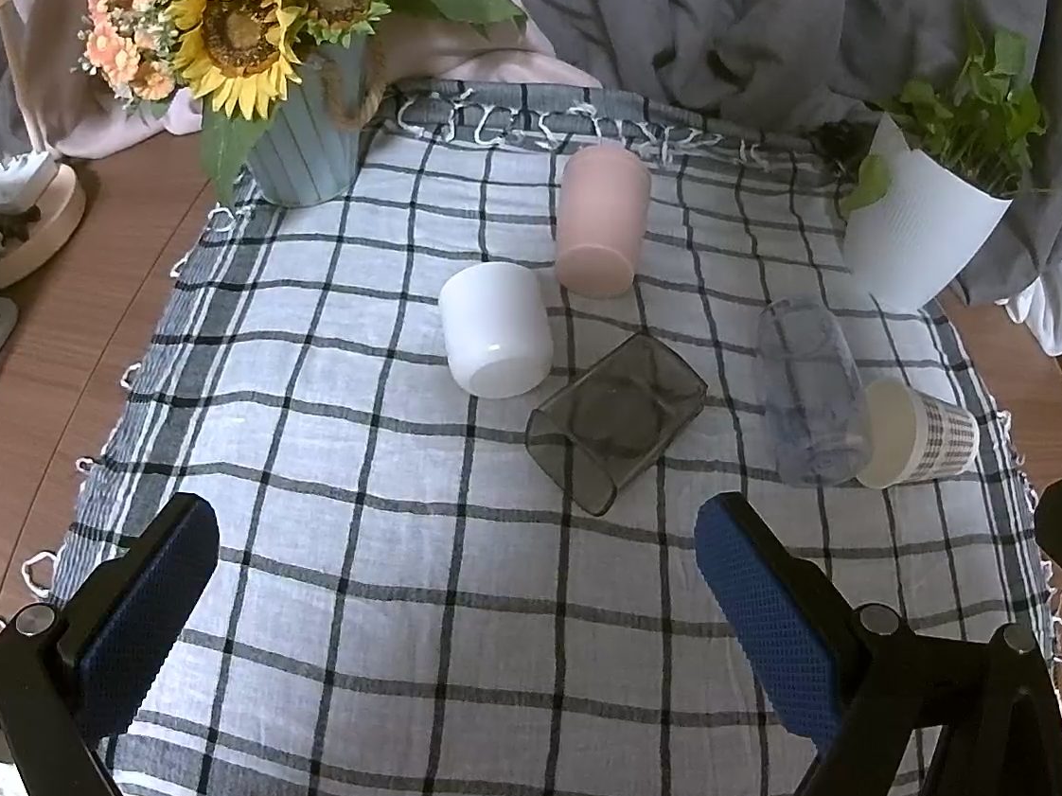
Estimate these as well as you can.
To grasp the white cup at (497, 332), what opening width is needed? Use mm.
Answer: 63 millimeters
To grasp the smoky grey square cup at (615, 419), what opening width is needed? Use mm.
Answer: 74 millimeters
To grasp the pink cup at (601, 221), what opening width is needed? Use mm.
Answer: 66 millimeters
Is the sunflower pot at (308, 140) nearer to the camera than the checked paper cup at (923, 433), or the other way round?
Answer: the checked paper cup
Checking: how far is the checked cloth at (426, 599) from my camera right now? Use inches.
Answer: 11.4 inches
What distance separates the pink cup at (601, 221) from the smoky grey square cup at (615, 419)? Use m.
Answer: 0.139 meters
